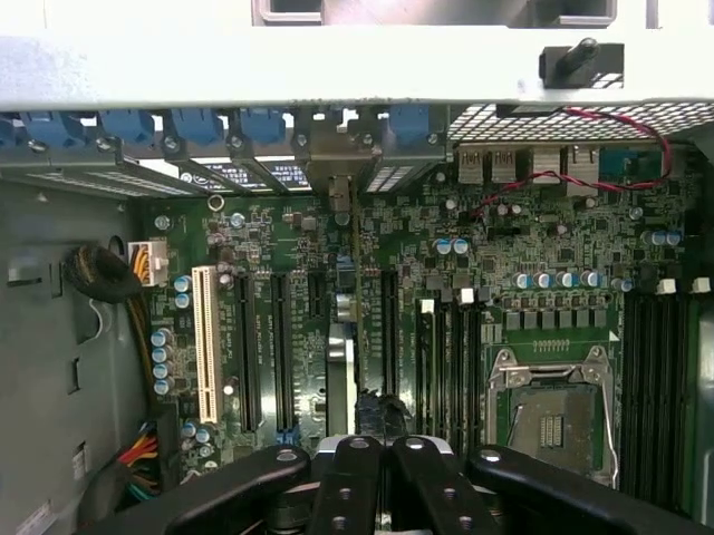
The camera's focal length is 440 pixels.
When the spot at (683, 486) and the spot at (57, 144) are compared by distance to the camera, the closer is the spot at (57, 144).
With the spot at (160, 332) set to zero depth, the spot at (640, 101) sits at -13.8 cm.
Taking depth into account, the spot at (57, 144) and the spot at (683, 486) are 35.8 cm apart.
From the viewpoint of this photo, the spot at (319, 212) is 24.6 cm away.
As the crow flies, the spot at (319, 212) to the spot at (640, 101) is 16.9 cm.
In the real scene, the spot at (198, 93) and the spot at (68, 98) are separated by 2.8 cm, point to point.
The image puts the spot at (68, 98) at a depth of 9.4 cm.
